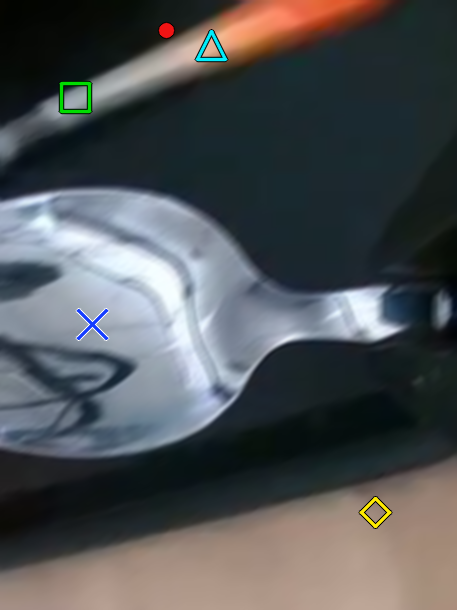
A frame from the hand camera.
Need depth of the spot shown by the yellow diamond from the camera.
18.5 cm
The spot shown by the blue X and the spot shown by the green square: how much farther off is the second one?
11.8 cm
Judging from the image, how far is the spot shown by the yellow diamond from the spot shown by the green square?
15.9 cm
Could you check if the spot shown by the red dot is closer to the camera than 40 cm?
yes
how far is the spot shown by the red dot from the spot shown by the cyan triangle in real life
1.7 cm
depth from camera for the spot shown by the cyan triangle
22.3 cm
